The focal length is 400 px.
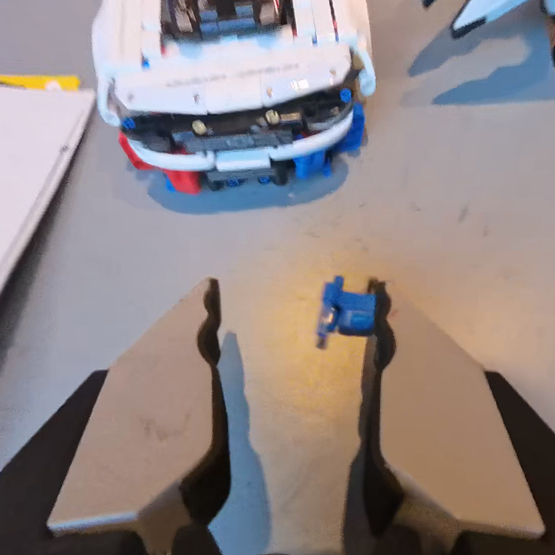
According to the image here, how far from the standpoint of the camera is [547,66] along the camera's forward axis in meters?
0.231

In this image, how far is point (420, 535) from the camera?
6.0cm

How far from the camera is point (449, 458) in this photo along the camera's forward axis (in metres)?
0.066

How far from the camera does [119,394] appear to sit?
3.32 inches

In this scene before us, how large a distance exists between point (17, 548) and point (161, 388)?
35 mm

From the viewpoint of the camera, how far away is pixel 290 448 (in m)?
0.162

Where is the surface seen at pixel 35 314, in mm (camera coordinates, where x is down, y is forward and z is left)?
(21, 198, 115)

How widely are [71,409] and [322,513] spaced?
11.5 cm

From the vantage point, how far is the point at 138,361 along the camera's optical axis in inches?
3.70

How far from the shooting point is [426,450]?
68 mm

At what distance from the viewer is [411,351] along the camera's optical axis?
9.4cm

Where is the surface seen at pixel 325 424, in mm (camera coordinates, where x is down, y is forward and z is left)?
(65, 164, -22)

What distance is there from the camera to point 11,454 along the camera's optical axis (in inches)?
6.74

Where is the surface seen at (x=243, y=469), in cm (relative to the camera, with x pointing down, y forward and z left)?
(8.3, 16.0, 1.4)
